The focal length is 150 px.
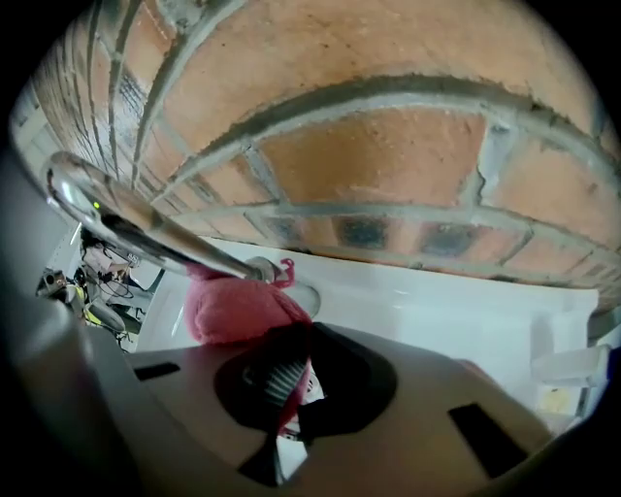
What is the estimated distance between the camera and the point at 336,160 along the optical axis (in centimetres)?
6.6

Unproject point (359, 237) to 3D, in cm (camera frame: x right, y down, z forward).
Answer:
(3.9, -0.8, 11.5)

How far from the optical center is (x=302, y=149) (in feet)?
0.22

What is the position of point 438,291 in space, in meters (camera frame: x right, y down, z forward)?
(0.129, 0.045, 0.118)

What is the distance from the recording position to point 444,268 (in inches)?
4.28

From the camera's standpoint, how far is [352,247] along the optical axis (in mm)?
133

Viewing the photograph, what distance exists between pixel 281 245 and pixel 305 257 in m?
0.03

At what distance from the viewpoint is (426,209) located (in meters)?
0.07

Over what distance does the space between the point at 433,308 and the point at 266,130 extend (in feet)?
0.66

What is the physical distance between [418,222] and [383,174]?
4.2 cm

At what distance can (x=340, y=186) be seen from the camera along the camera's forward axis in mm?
80

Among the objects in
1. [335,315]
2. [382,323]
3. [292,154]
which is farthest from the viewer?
[335,315]

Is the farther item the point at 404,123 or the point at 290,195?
the point at 290,195

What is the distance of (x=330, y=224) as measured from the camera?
114 mm

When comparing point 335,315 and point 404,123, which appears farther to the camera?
point 335,315

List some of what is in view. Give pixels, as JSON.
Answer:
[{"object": "chrome spout", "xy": [136, 230]}, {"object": "pink cloth", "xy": [237, 309]}]

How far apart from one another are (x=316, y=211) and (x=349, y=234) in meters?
0.03

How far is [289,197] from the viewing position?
0.10 meters
